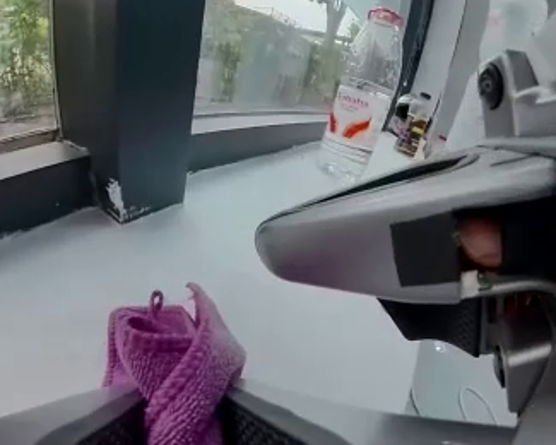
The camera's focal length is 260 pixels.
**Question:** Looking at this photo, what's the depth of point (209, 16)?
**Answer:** approx. 34.3 cm

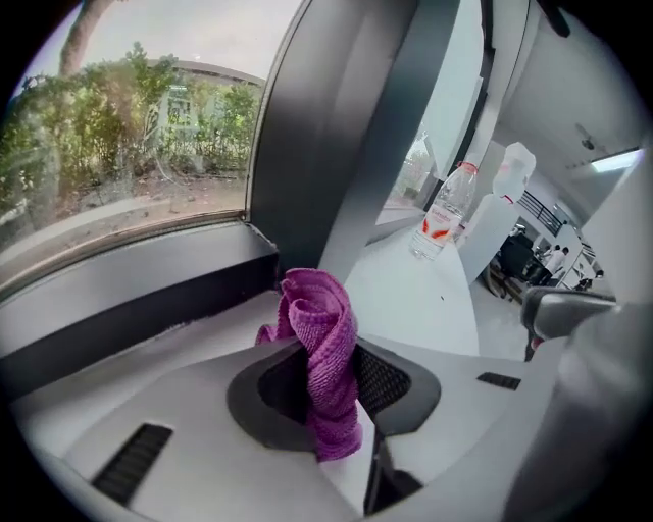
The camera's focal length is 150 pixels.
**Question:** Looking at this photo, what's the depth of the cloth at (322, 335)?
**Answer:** approx. 7.7 cm

